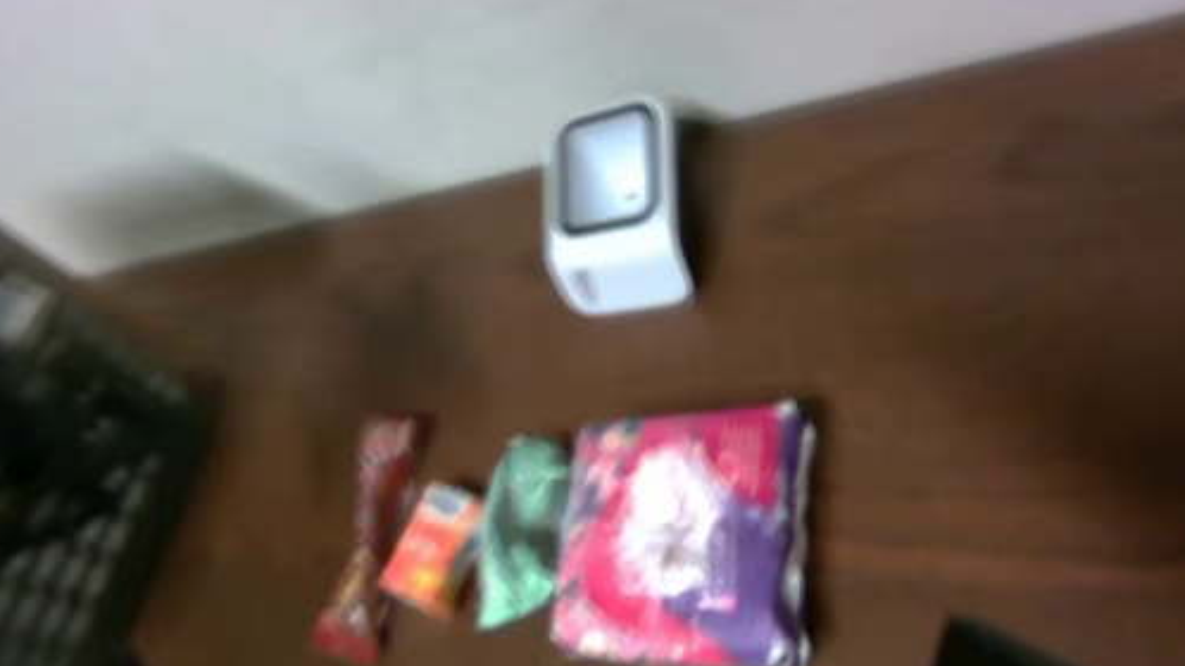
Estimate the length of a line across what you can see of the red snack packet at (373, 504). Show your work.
Physical span ≈ 16.5 cm
Edges: (343, 657), (390, 419)
Span in pixels = √((390 − 343)² + (657 − 419)²) = 243 px
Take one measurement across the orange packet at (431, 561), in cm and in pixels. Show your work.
Physical span ≈ 7.6 cm
Edges: (412, 603), (465, 491)
Span in pixels = √((465 − 412)² + (603 − 491)²) = 124 px
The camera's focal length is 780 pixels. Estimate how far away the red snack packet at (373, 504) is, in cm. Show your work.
Depth = focal length × physical span / span in pixels = 780 × 16.5 / 243 = 53.0 cm
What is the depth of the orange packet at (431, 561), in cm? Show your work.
Depth = focal length × physical span / span in pixels = 780 × 7.6 / 124 = 47.8 cm
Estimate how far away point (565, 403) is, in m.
0.526
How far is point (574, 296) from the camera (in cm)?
52.5
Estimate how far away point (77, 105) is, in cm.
66.9
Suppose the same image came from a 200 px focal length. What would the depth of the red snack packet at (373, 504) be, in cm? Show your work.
Depth = focal length × physical span / span in pixels = 200 × 16.5 / 243 = 13.6 cm
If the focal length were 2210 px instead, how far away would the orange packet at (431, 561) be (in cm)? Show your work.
Depth = focal length × physical span / span in pixels = 2210 × 7.6 / 124 = 135.5 cm
